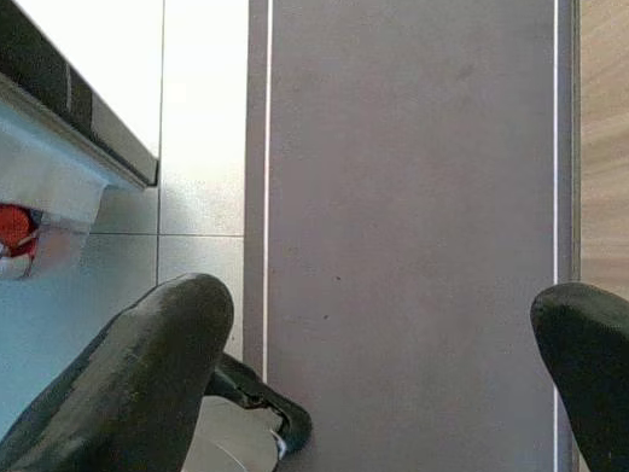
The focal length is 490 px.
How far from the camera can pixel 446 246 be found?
0.665 m

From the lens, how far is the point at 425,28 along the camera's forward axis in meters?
0.673

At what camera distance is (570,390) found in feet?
0.287

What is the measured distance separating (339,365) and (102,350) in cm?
60.3

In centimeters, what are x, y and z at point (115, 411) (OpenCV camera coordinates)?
(-2.4, 2.1, 6.0)

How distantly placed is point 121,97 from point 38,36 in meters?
0.412

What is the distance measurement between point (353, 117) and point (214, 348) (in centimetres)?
59.4

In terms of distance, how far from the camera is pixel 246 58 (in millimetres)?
649

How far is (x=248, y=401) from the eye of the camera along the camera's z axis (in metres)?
0.581

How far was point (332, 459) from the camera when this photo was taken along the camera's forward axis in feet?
2.115

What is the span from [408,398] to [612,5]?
22.06 inches

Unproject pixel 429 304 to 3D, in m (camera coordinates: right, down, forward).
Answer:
(0.157, 0.094, 0.660)

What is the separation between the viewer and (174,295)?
0.277 feet

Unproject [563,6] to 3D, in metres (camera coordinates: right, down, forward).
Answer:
(0.352, -0.324, 0.681)

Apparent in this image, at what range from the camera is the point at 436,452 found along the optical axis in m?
0.659

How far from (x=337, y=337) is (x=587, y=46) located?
0.512 meters

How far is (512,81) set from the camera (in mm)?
678

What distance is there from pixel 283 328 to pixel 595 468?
57.5 centimetres
